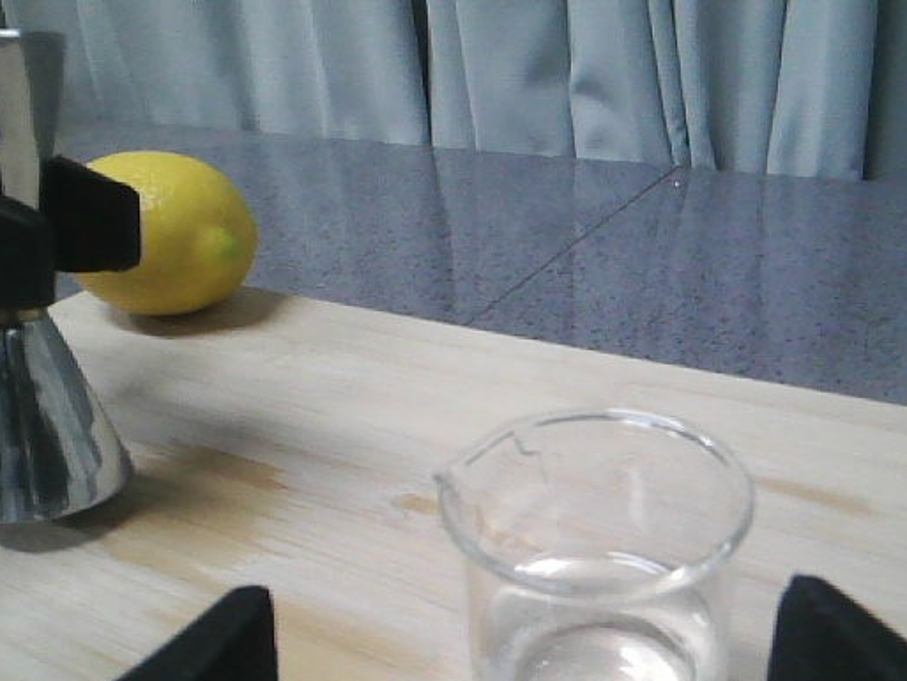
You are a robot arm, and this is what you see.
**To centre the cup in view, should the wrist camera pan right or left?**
right

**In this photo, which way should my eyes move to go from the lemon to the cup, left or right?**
right

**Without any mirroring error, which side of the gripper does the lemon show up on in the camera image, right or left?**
left

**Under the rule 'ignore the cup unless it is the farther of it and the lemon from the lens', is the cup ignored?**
yes

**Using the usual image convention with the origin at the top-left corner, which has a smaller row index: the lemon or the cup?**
the lemon

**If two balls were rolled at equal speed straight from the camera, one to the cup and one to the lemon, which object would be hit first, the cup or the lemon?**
the cup

